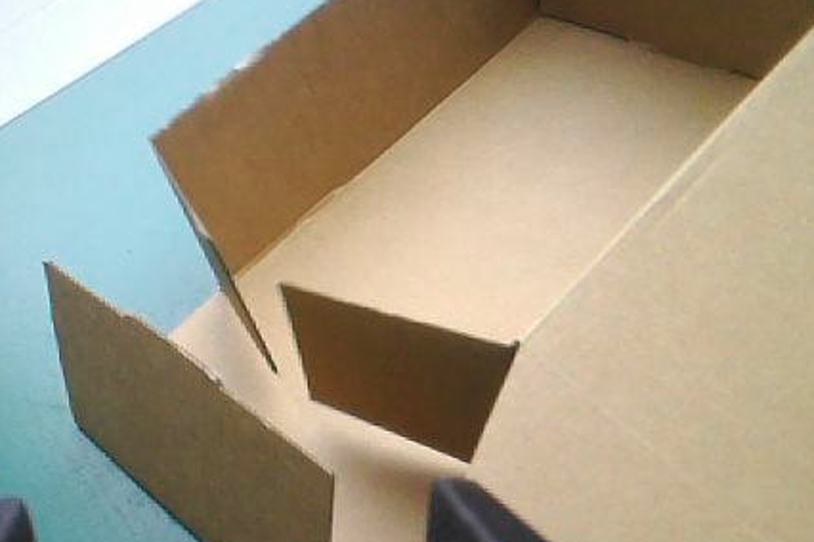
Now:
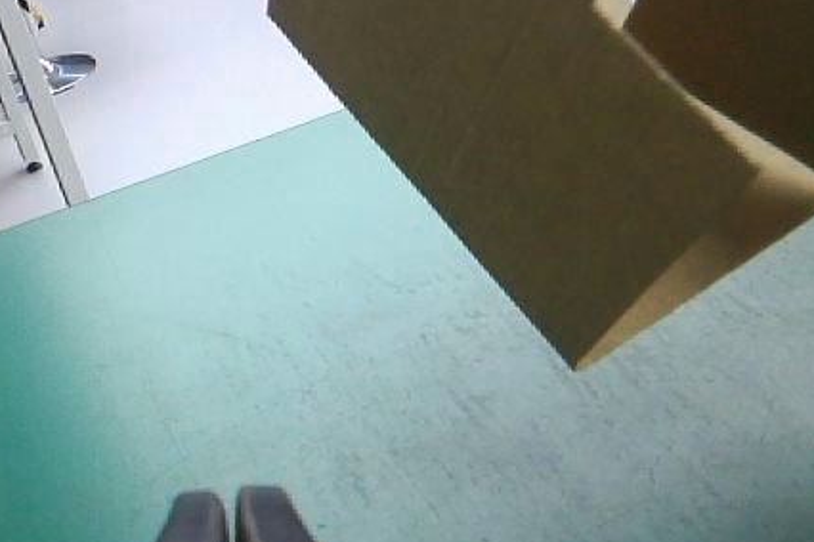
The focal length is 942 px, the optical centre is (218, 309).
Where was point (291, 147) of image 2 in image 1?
[78, 114]
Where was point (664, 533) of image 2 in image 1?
out of view
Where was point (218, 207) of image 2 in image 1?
[14, 213]
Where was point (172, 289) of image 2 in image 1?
out of view
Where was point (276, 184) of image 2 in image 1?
[73, 171]
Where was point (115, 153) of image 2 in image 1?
out of view
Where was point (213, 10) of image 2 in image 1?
out of view
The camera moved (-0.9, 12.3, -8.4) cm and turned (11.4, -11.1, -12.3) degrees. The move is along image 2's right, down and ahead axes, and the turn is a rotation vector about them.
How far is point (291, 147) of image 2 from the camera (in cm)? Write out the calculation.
In image 1: (78, 114)
Lens distortion: small
Corrected for the turn = (78, 114) rotated by (-11.4, 11.1, 12.3) degrees = (285, 299)
Parallax in y = 299 - 147 = 152 px
Pixels from centre = 299 - 309 = -10 px
Depth = (focal length * move down - pixels from centre * move ahead) / parallax = (942 * 12.3 - (-10) * (-8.4)) / 152 = (11586.6 - 84) / 152 = 11502.6 / 152 = 75.7 cm
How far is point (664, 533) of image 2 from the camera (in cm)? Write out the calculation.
In image 1: out of view, so can't triangulate
Depth by eye ≈ 37.1 cm
